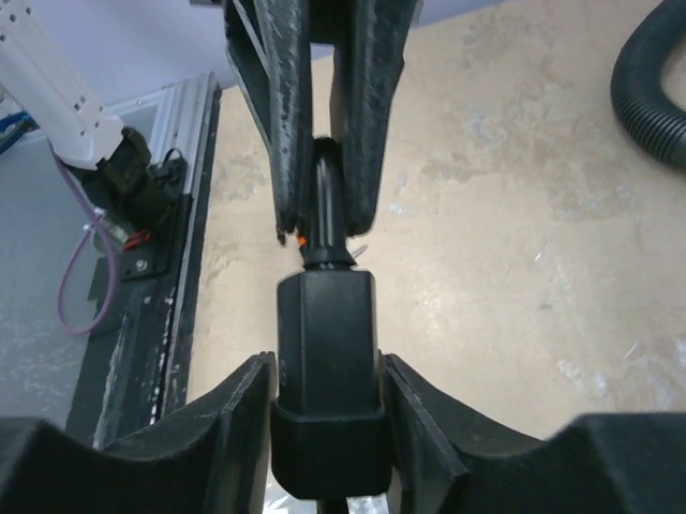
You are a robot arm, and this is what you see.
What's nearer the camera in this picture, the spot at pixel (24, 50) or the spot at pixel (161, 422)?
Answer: The spot at pixel (161, 422).
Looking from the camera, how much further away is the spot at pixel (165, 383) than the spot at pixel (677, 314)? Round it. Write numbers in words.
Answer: Four inches.
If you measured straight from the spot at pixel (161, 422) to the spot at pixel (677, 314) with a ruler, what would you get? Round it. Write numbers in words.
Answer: Eighteen inches.
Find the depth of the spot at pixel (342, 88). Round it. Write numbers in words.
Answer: Five inches.
